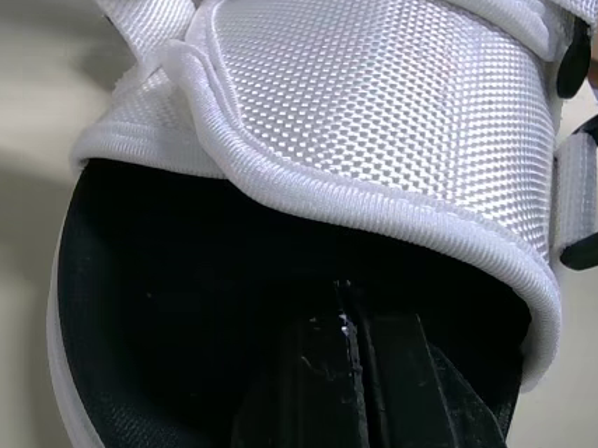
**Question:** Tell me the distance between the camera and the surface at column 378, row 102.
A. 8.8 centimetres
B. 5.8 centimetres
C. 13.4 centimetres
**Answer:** A.

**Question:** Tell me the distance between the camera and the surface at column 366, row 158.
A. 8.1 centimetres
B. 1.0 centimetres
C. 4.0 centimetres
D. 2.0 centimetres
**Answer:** A.

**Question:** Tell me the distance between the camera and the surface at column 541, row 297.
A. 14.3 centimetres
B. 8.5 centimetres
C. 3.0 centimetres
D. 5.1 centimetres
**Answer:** B.

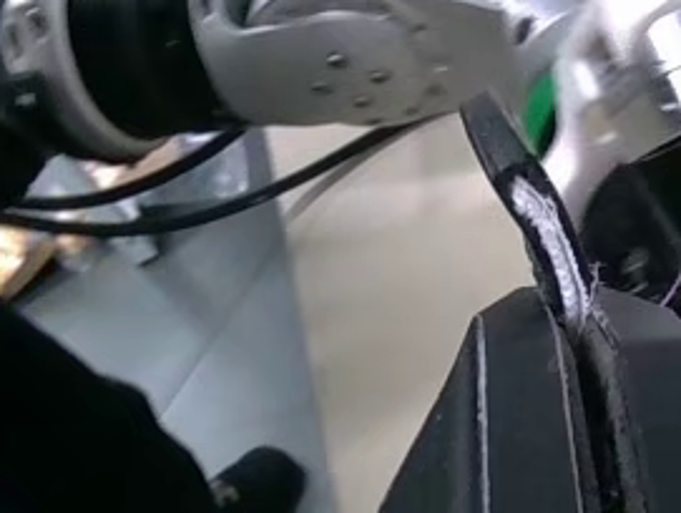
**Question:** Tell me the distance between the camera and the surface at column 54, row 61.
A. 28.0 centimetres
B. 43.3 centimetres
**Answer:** A.

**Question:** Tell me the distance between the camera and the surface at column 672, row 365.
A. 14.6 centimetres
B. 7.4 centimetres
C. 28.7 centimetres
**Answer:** B.

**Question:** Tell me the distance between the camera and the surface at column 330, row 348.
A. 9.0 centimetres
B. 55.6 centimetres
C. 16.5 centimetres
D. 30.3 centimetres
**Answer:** D.

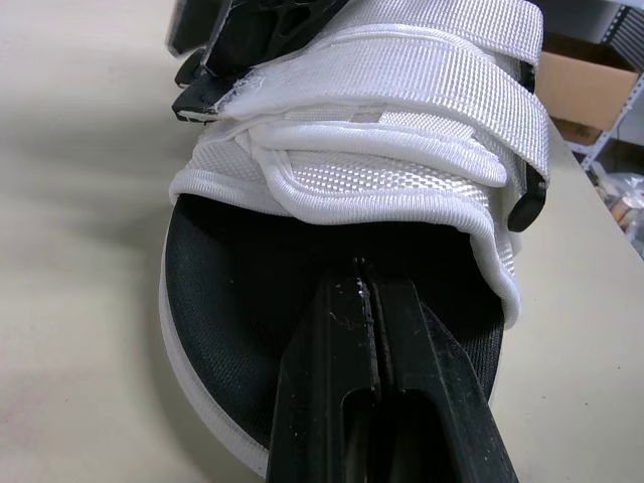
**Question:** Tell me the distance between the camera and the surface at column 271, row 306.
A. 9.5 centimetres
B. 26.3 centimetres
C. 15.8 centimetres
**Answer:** A.

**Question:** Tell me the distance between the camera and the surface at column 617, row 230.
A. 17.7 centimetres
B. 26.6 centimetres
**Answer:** A.

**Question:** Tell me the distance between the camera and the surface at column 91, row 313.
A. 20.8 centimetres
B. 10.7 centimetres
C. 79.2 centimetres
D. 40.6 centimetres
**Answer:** B.

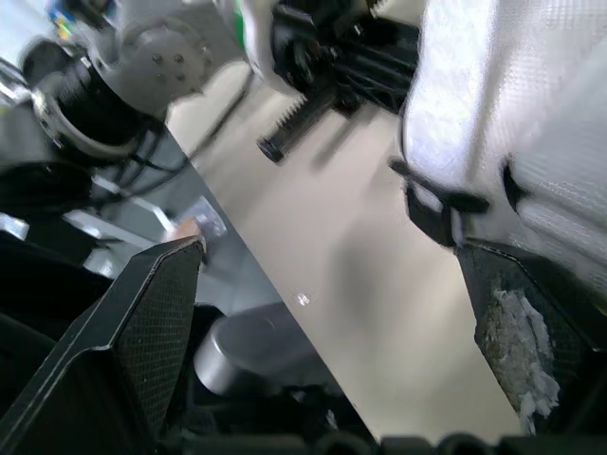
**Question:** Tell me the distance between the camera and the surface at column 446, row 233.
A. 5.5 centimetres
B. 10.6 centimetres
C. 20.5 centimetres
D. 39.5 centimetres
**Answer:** B.

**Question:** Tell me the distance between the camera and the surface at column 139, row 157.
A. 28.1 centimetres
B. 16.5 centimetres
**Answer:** A.

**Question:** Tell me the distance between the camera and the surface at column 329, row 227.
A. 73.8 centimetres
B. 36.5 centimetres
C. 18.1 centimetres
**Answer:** C.

